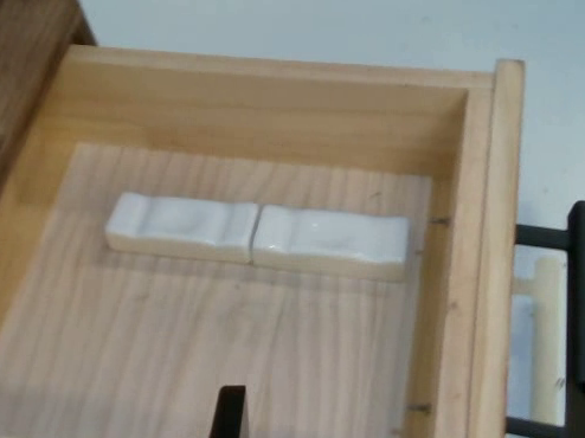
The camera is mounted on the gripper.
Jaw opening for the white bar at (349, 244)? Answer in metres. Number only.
0.043

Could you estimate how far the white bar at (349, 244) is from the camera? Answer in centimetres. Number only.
48.0

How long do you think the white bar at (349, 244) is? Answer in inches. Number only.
4.1

